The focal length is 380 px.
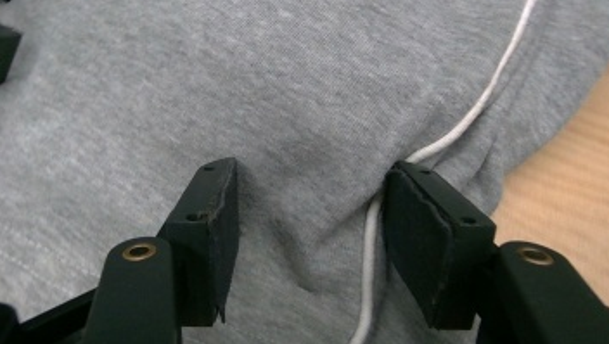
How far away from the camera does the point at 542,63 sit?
11.2 cm

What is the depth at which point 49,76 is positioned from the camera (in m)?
0.12

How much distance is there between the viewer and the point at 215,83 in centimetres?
12.0

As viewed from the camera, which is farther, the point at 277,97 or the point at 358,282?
the point at 277,97

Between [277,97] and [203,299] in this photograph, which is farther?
[277,97]

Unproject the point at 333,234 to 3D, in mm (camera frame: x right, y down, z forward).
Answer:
(7, 16, 95)

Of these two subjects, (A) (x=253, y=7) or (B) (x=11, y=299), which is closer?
(B) (x=11, y=299)

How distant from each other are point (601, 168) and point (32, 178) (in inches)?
6.83

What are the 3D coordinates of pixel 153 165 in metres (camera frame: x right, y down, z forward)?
(-0.042, -0.002, 0.101)

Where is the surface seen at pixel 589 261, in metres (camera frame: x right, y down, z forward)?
(0.081, 0.026, 0.111)

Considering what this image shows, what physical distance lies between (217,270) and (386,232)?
0.04 metres

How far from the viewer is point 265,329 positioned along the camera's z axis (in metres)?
0.09

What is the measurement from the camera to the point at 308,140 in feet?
0.38

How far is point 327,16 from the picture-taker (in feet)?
0.37

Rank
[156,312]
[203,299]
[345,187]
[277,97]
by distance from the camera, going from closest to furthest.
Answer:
[156,312]
[203,299]
[345,187]
[277,97]

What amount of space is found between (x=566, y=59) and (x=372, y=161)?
0.219 ft

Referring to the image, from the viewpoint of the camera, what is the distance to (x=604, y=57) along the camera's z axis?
112 millimetres

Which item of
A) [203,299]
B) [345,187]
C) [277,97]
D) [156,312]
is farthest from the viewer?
[277,97]

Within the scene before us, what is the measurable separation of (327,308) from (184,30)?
0.10 metres

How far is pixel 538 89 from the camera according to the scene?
109 millimetres

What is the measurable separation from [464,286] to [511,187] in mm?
51

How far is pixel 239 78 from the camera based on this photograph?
0.12 m

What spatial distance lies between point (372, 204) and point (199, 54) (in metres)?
0.07
